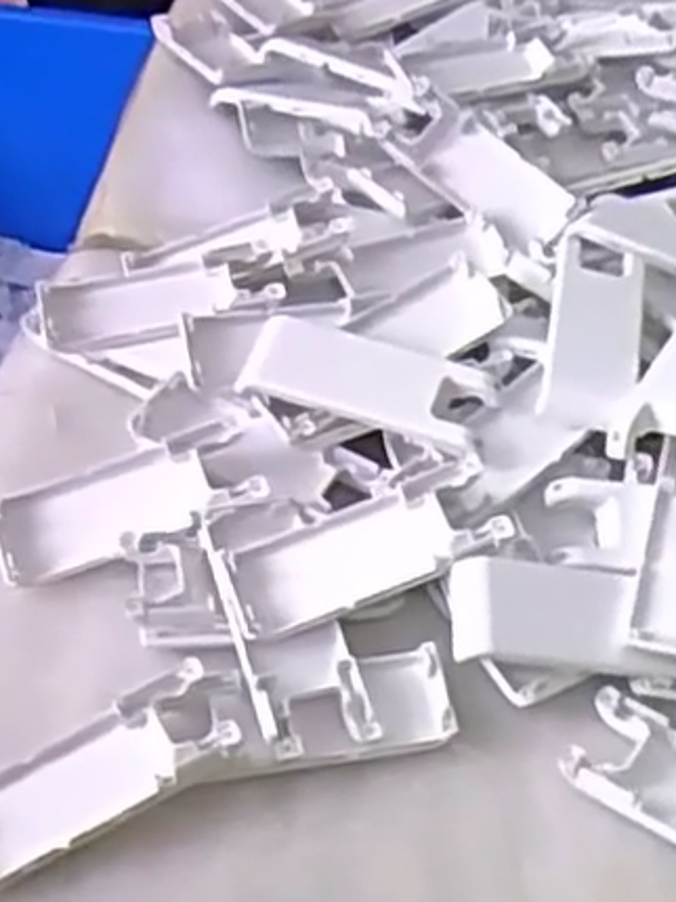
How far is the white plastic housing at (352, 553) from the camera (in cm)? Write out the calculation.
Endpoints: (240, 618), (504, 516)
Physical size ≈ 10.6 cm
Size in the image = √((504 - 240)² + (618 - 516)²) = 283 px
Focal length ≈ 1350 px
Distance = focal length · physical size / size in the image = 1350 · 10.6 / 283 = 50.6 cm
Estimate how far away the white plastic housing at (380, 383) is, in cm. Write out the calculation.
Endpoints: (261, 329), (492, 400)
Physical size ≈ 9.8 cm
Size in the image = √((492 - 261)² + (400 - 329)²) = 242 px
Distance = focal length · physical size / size in the image = 1350 · 9.8 / 242 = 54.7 cm
